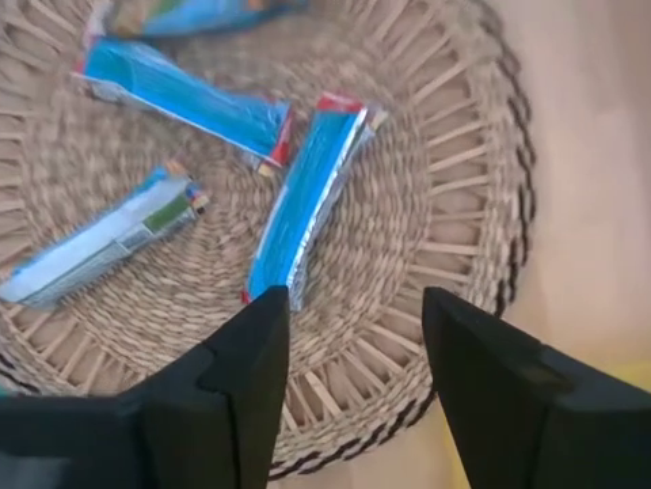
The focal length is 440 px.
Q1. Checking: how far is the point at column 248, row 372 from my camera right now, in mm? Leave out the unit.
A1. 70

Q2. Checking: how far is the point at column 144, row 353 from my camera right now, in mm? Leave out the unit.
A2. 272

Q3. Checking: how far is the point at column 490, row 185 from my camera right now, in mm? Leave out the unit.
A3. 265

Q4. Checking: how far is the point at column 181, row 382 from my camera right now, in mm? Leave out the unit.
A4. 63

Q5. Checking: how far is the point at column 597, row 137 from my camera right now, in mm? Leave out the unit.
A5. 270

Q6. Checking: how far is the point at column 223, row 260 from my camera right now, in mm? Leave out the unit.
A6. 266

